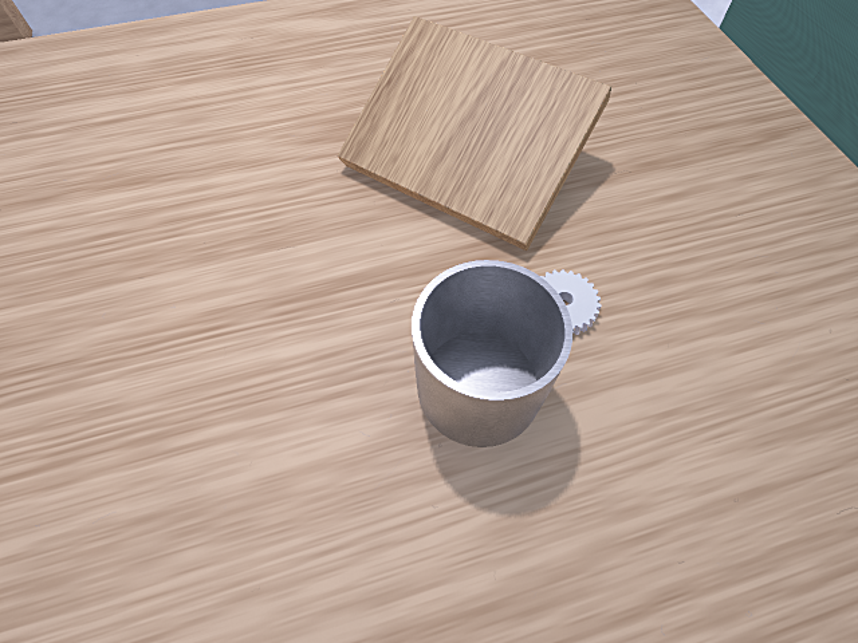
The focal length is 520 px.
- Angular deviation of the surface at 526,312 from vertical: 1°
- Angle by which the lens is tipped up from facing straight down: 30°
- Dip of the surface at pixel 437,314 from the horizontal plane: 90°
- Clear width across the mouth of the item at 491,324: 6.6cm
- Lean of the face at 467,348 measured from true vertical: 90°
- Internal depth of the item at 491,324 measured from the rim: 6.6cm
